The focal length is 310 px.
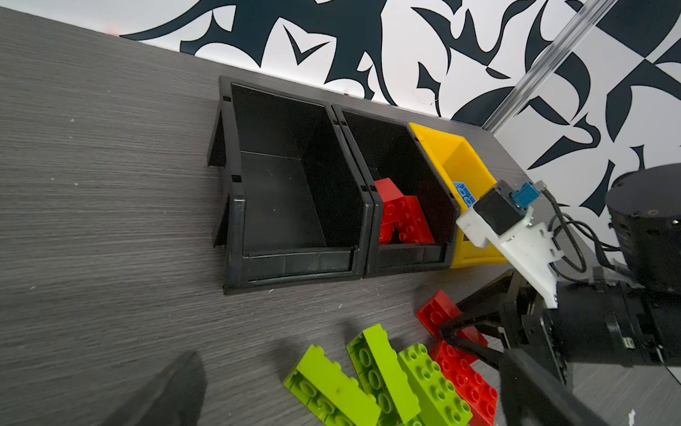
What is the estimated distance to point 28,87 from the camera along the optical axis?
0.951 feet

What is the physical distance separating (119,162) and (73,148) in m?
0.035

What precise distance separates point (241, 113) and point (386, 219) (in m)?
0.189

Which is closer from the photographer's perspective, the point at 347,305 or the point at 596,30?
the point at 347,305

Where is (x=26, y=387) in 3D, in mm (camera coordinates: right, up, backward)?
(-171, -88, -179)

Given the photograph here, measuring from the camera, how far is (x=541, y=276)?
0.236 m

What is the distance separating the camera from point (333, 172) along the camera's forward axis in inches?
12.58

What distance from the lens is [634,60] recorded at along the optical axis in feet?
2.035

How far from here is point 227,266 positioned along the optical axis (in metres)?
0.223

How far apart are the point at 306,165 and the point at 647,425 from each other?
0.512 meters

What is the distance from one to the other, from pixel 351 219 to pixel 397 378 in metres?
0.126

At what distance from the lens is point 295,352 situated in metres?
0.252

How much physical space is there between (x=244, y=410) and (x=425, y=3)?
0.617 m

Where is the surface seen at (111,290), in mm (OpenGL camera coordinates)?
(-159, -50, -222)

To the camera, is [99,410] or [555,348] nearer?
[99,410]

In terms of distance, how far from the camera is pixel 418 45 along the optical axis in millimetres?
596

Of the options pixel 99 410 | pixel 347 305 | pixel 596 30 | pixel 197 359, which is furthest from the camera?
pixel 596 30

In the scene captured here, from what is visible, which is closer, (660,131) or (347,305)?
(347,305)

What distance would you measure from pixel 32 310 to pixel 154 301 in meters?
0.064

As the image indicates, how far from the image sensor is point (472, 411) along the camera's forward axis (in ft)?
0.893

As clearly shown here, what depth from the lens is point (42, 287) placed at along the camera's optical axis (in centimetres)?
20.7

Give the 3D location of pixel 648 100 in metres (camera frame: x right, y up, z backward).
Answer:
(0.635, 0.216, -0.608)

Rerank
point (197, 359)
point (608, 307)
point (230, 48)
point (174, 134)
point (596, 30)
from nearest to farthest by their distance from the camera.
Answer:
point (197, 359)
point (608, 307)
point (174, 134)
point (230, 48)
point (596, 30)
